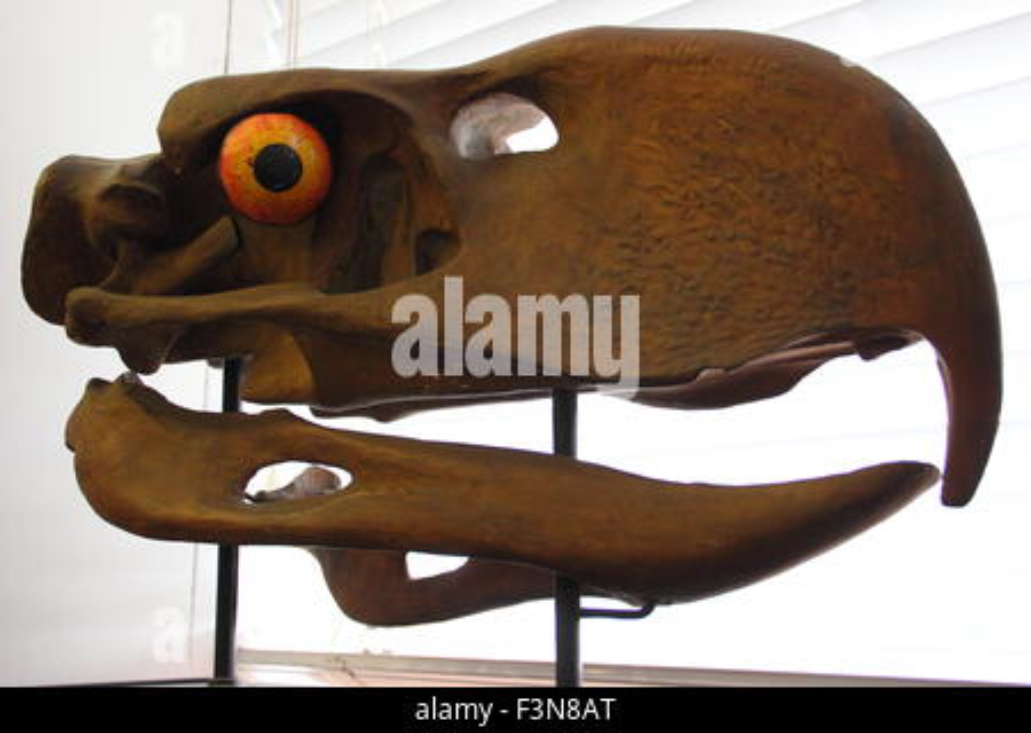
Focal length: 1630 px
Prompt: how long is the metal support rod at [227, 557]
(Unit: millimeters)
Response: Approximately 231 mm

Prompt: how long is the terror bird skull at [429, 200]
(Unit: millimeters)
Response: Approximately 565 mm

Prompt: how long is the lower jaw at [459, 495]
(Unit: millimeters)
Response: Approximately 494 mm

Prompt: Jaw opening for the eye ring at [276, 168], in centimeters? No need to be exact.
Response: Approximately 7 cm

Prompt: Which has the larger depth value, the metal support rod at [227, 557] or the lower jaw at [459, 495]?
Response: The metal support rod

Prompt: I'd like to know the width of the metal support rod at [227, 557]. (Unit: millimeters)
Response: Approximately 13 mm

